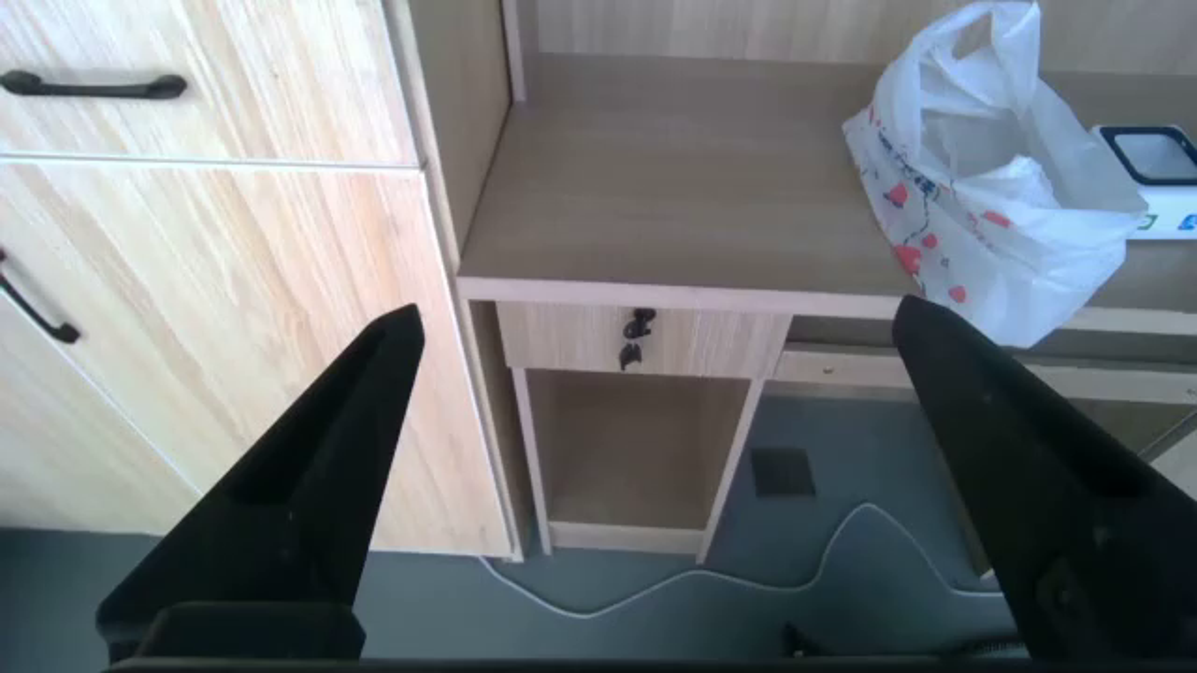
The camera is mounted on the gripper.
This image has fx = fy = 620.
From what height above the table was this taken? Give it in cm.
40 centimetres
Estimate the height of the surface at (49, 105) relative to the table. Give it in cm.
15 centimetres
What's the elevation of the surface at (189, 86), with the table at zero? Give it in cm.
17 centimetres
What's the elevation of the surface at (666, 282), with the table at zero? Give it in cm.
0 centimetres
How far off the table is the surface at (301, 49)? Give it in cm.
20 centimetres
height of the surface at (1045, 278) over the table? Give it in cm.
6 centimetres
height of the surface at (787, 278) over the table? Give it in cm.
0 centimetres
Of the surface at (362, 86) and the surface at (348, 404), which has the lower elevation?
the surface at (362, 86)
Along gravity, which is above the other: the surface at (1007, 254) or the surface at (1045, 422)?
the surface at (1045, 422)
